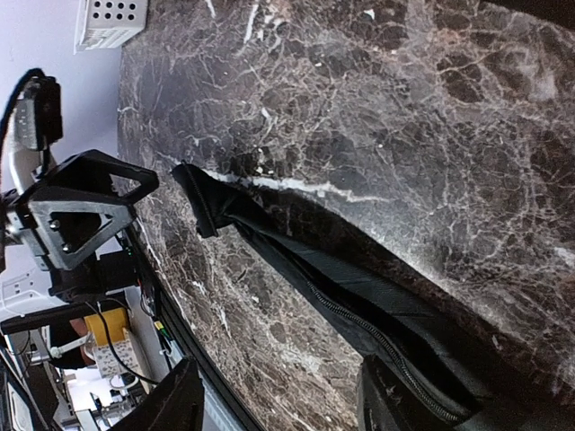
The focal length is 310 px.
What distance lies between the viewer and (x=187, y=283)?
313 millimetres

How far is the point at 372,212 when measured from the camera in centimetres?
12.4

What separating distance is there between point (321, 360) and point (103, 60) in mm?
588

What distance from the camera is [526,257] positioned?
0.251ft

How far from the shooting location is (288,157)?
158mm

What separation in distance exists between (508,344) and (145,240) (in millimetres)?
451

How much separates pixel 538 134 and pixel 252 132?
148 millimetres

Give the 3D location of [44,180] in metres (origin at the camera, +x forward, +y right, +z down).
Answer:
(0.198, -0.189, -0.029)

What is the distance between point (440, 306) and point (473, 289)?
16mm

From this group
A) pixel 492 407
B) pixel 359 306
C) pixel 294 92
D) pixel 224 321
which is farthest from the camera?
pixel 224 321

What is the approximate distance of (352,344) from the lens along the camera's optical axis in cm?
14.0

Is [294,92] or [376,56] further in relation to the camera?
[294,92]

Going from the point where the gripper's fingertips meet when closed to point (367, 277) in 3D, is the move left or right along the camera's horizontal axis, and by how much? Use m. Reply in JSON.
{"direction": "right", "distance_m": 0.036}

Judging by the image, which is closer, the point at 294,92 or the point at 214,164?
the point at 294,92

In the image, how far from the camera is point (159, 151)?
1.047 feet

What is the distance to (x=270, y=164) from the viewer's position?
0.561 ft

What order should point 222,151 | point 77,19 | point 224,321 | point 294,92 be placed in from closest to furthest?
point 294,92 → point 222,151 → point 224,321 → point 77,19

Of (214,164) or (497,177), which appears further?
(214,164)

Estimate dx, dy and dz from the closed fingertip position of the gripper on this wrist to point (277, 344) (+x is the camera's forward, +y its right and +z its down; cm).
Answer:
(10.3, -0.2, 3.5)

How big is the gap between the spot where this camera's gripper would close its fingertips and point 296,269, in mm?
63

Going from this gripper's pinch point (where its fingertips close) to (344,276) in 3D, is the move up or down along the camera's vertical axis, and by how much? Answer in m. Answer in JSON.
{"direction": "up", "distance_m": 0.026}

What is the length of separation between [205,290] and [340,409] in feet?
0.542

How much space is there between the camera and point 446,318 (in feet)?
0.331

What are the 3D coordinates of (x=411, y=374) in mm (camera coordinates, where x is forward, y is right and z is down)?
(105, 53, 64)

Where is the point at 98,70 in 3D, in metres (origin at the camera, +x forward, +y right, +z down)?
(0.460, -0.335, -0.271)

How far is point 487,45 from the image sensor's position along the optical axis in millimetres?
74

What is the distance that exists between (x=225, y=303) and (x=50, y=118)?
20.6cm
